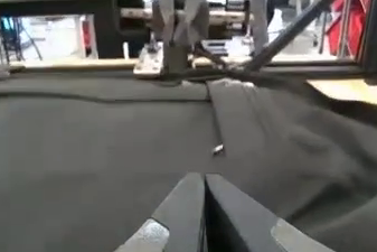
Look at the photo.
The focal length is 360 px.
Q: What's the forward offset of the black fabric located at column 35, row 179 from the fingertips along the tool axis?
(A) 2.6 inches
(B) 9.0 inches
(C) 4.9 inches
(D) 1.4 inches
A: A
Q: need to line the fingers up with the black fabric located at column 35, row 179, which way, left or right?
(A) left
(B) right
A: A
